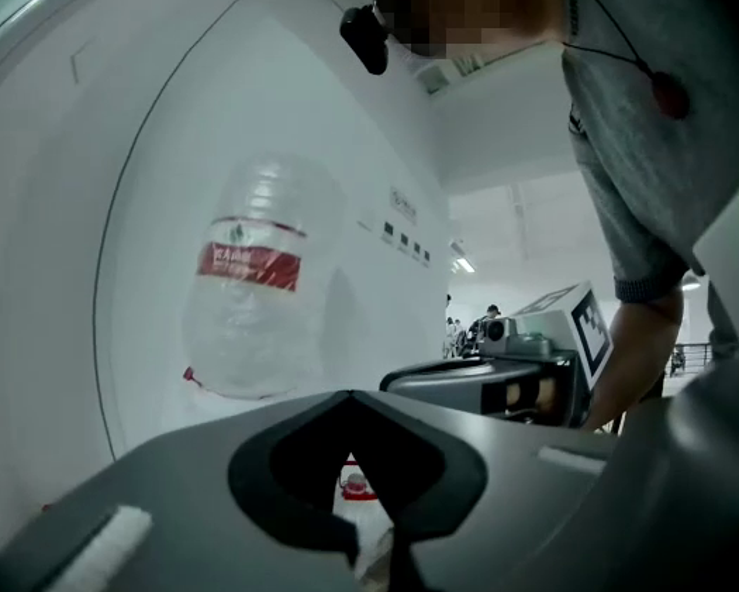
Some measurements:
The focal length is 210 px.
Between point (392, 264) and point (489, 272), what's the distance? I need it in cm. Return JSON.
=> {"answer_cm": 496.2}
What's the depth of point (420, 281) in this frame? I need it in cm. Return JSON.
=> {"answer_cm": 115.4}
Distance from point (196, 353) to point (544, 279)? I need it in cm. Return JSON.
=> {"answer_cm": 584.9}
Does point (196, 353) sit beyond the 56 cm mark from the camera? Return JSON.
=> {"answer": false}
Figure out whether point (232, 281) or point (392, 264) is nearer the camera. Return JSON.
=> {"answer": "point (232, 281)"}
